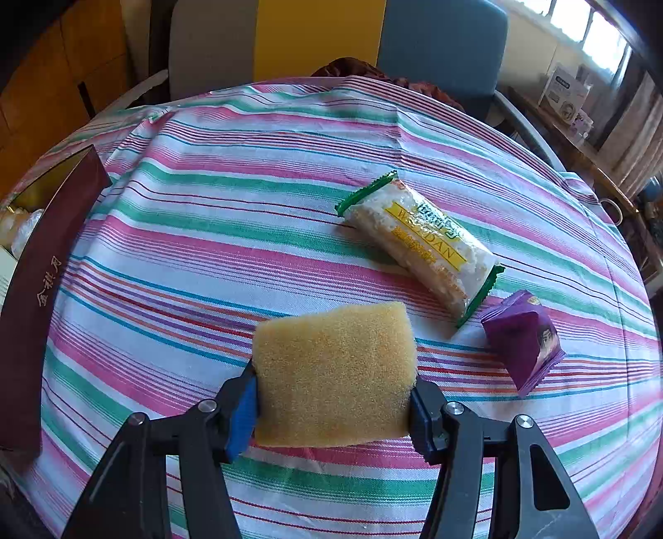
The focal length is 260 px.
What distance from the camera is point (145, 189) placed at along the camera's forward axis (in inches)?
6.43

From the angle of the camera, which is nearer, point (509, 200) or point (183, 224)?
point (183, 224)

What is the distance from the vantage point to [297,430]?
0.09 metres

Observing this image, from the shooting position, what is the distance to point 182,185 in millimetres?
173

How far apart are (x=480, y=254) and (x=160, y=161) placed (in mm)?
273

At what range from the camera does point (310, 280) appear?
0.14 meters

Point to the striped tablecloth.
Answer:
(207, 232)

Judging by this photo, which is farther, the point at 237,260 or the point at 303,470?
the point at 237,260

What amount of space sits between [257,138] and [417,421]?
25.1cm

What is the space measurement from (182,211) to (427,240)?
6.74 inches

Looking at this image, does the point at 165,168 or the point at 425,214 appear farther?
the point at 165,168

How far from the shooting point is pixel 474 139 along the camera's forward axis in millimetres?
247

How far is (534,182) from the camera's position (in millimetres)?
231

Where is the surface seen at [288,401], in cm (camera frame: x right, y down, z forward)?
(-1.6, 4.3, 9.2)

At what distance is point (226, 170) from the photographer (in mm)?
183

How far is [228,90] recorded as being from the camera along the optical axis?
24.1cm

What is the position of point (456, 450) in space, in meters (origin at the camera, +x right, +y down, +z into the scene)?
(0.036, 0.046, 0.056)

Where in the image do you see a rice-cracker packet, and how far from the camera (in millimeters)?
(421, 245), 141 millimeters

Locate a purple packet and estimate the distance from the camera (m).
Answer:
(524, 340), 0.112 m

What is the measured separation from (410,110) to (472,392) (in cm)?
32.1
